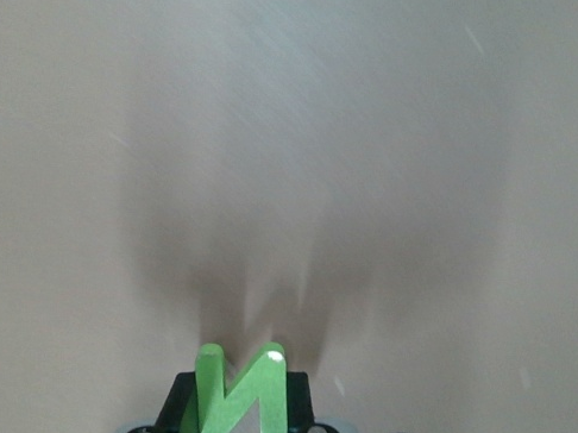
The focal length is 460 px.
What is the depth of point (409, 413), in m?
0.173
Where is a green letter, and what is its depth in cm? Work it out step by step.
Pixel: (262, 381)
Edge pixels: (198, 394), (286, 392)
Apparent span = √((286 - 198)² + (394 - 392)²) = 88 px
Physical span ≈ 2.9 cm
Distance = focal length · physical span / apparent span = 460 · 2.9 / 88 = 15.2 cm
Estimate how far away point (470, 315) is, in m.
0.168
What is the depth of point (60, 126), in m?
0.172
